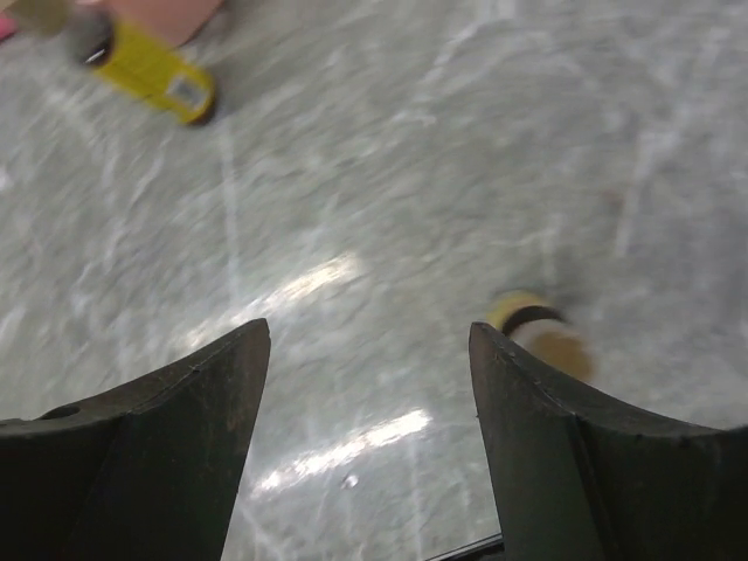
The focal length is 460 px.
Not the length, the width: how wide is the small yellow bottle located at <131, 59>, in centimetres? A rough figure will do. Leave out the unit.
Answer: 4
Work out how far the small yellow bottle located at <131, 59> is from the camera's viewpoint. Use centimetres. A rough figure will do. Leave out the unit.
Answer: 26
